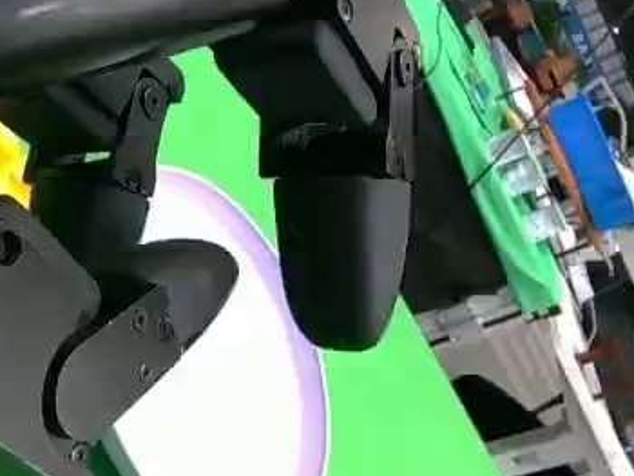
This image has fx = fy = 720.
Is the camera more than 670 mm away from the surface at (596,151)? Yes.
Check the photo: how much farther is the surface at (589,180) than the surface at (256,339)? 729 mm.
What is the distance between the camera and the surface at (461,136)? 1119 mm.
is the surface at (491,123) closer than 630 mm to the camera No.
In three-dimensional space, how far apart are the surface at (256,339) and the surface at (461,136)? 764 mm.
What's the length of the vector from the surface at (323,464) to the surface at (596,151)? 914 mm.
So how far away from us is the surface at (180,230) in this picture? 399 mm.
